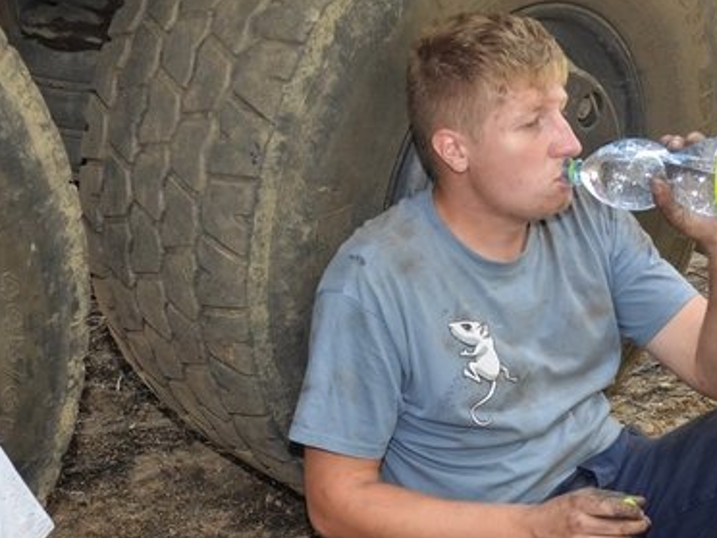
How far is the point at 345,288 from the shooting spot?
8.64 ft

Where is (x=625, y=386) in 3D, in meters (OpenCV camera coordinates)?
(0.69, 0.31, 4.10)

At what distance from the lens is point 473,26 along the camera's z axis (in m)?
2.65

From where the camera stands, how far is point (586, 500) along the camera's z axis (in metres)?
2.50

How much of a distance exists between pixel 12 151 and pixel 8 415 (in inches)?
16.8

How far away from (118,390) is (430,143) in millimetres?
1581

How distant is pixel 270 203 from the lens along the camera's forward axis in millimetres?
2722

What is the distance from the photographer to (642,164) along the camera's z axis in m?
3.06

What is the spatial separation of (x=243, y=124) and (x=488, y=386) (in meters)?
0.61

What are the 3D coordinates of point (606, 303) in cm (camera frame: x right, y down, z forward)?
(44, 6, 284)

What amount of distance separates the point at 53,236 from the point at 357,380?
0.56 m

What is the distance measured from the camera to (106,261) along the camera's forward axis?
9.86 feet

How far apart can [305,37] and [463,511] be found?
84 centimetres

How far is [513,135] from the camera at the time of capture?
8.56ft

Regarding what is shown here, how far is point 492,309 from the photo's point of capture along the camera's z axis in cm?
270

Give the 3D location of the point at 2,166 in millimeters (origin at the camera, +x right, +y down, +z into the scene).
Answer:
(-527, -151, 2329)

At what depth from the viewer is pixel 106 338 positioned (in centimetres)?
427

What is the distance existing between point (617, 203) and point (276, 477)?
0.85 meters
